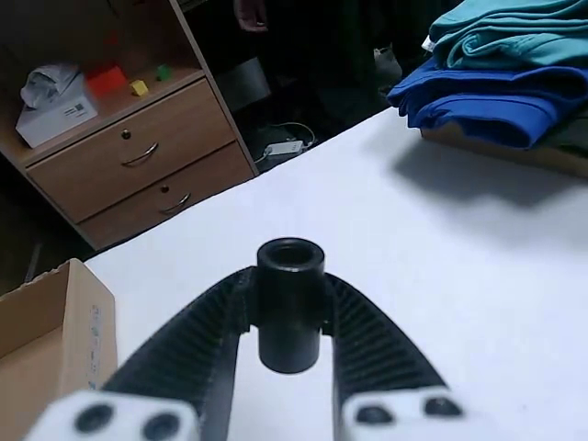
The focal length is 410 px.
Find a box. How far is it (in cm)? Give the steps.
Position in the image: (72, 107)
Opposite edges: (20, 133), (89, 94)
Apparent size = √((89 − 20)² + (133 − 94)²) = 79 px
Real size ≈ 19.7 cm
Distance from the camera = focal length × real size / apparent size = 410 × 19.7 / 79 = 102.2 cm
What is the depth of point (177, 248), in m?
0.38
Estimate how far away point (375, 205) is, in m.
0.34
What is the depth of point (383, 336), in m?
0.10
